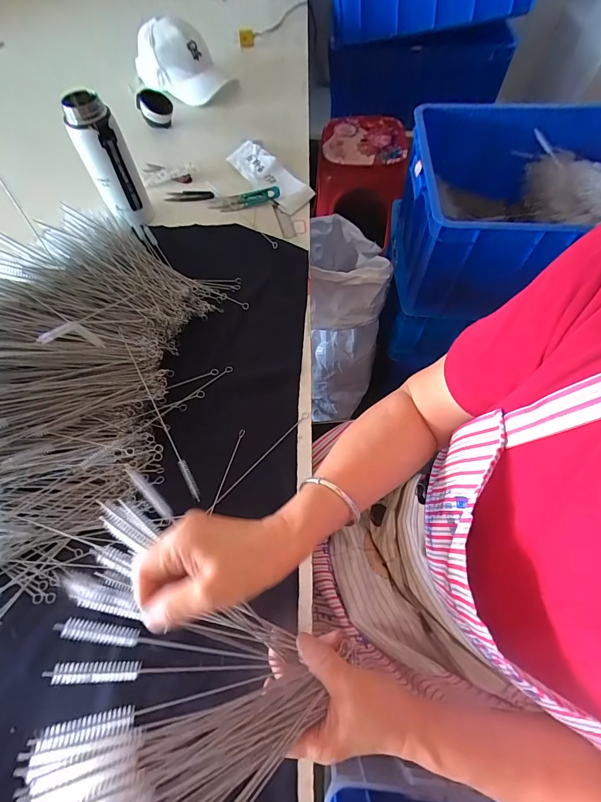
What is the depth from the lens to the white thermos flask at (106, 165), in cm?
62.6
